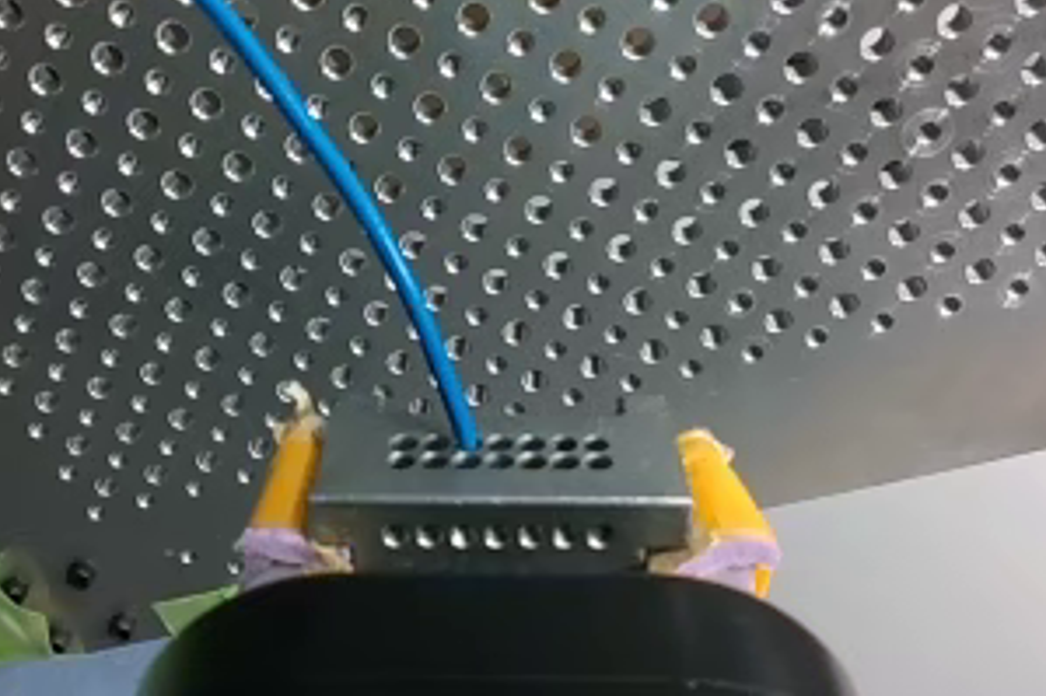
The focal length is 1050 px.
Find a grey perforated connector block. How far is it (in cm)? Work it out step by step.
Position in the image: (561, 501)
Opposite edges: (316, 486), (683, 486)
Size in the image = 683 − 316 = 367 px
Actual size ≈ 3.9 cm
Depth = focal length × actual size / size in the image = 1050 × 3.9 / 367 = 11.2 cm
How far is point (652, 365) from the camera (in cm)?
34.2
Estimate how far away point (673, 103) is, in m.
0.294
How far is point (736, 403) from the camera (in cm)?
34.9
